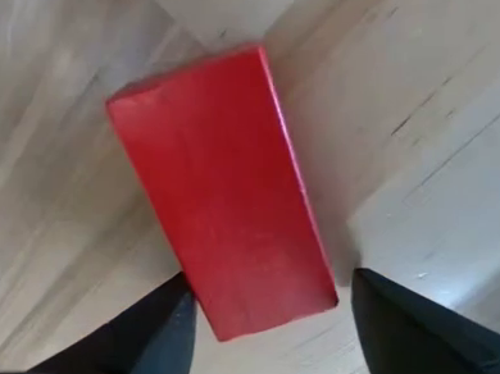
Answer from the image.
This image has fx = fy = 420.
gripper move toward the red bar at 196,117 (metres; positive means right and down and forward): -0.02, -0.05, -0.01
